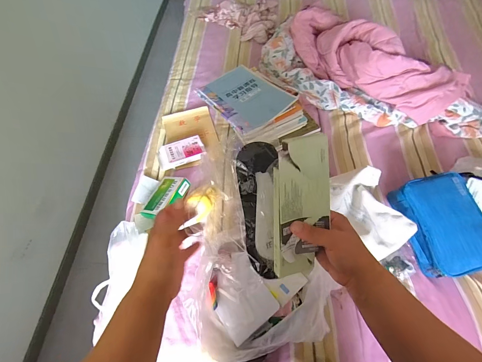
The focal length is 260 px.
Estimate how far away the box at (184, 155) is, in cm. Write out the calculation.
Edge pixels: (158, 160), (204, 145)
Real span ≈ 17.5 cm
Span in pixels = √((204 - 158)² + (160 - 145)²) = 48 px
Depth = focal length × real span / span in pixels = 260 × 17.5 / 48 = 94.8 cm
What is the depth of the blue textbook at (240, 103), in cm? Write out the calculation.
Edge pixels: (196, 91), (297, 98)
Real span ≈ 34.0 cm
Span in pixels = √((297 - 196)² + (98 - 91)²) = 101 px
Depth = focal length × real span / span in pixels = 260 × 34.0 / 101 = 87.5 cm
